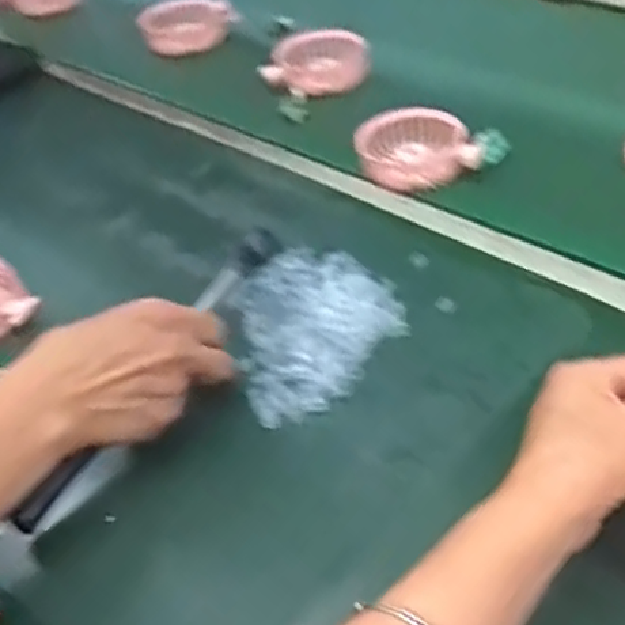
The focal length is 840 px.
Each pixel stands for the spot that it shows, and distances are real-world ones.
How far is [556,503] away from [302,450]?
8.34 inches

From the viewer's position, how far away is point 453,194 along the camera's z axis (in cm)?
72.3

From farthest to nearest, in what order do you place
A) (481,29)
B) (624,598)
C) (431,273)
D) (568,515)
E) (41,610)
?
(481,29) → (431,273) → (41,610) → (624,598) → (568,515)

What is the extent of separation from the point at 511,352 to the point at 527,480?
0.670 ft

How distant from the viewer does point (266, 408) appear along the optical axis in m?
0.548

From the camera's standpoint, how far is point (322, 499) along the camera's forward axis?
0.500 meters

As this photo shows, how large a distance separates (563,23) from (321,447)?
0.760 metres

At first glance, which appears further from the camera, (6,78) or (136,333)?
(6,78)

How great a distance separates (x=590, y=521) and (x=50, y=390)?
0.288 metres

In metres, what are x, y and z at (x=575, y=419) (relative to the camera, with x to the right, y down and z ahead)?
(0.119, 0.048, 0.370)

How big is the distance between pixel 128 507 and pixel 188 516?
39 millimetres

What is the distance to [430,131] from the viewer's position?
2.453ft

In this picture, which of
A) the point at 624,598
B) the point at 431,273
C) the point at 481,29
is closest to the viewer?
the point at 624,598

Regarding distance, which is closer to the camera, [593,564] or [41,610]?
[593,564]

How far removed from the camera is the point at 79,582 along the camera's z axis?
0.495m

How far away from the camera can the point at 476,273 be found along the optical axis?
620mm

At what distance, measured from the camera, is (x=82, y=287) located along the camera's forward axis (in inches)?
28.78

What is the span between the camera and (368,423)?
528mm

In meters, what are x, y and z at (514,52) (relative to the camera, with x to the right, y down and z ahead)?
(0.263, -0.336, 1.113)

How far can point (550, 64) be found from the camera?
1.062 metres

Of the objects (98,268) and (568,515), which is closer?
(568,515)

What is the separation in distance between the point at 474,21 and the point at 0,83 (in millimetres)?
607

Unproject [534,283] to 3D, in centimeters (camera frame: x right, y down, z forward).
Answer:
(16.1, -2.1, 60.6)
